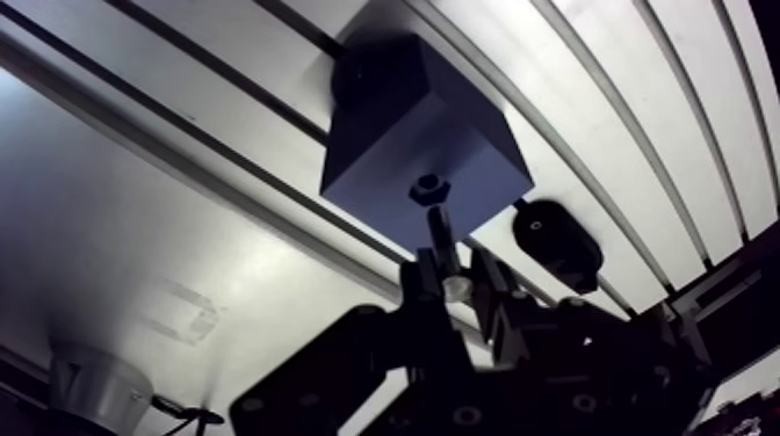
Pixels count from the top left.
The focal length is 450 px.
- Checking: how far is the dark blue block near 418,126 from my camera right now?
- 184 mm
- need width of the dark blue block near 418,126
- 110 mm
